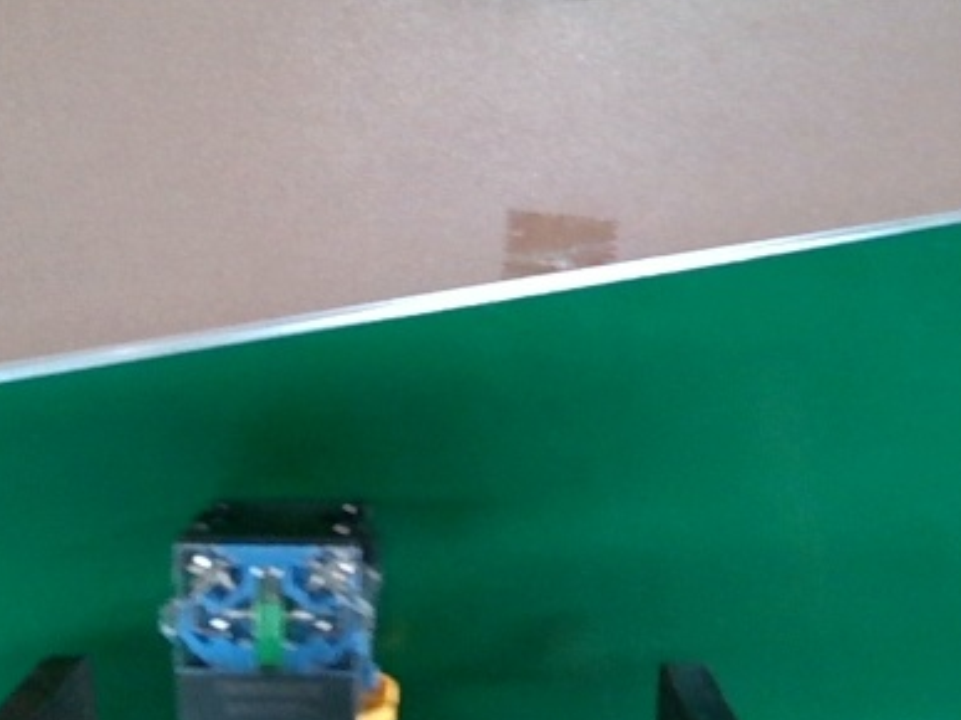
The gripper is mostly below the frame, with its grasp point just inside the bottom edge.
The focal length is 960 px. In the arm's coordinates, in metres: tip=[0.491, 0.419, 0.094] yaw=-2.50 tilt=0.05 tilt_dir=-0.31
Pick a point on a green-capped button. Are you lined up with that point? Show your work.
Green-capped button: at (274, 671)
Where the gripper would land: (385, 683)
Offset right in the image ≈ -0.018 m
Offset up in the image ≈ 0.006 m
Image right, in the arm's axes = (cos(yaw), sin(yaw)) = (cos(-2.50), sin(-2.50)) = (-0.801, -0.598)
Image up, in the arm's axes = (-sin(yaw), cos(yaw)) = (0.598, -0.801)
Move = offset right × image right + offset up × image up = -0.018 × (-0.801, -0.598) + 0.006 × (0.598, -0.801) = (0.018, 0.006) m
Target = tip + move = (0.491, 0.419) + (0.018, 0.006) = (0.509, 0.425) m
Distance to move = √(0.018² + 0.006²) = 0.019 m
Lined up (within 0.02 m)? 0.019 < 0.02, so yes
